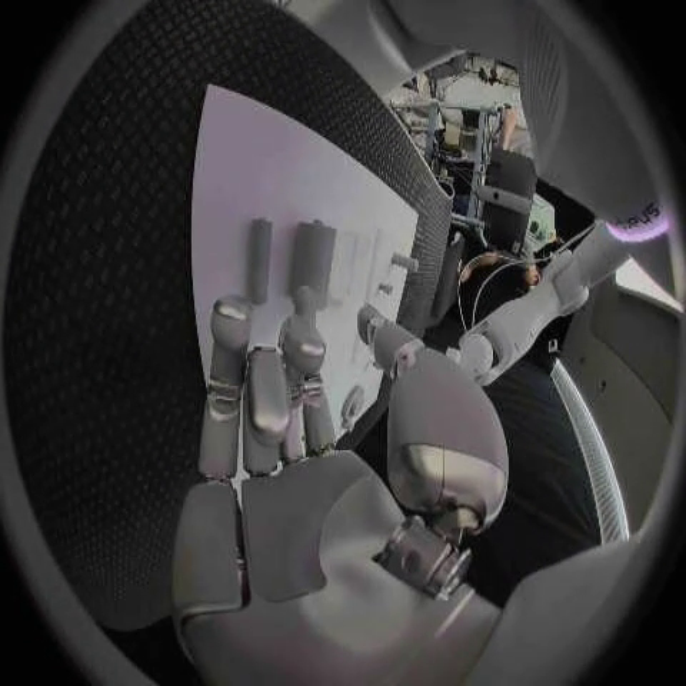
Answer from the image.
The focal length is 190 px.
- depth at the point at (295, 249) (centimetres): 15.6
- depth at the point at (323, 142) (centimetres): 13.6
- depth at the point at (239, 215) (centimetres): 11.1
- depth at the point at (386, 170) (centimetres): 21.9
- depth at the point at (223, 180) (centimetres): 9.4
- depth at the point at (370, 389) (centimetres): 43.1
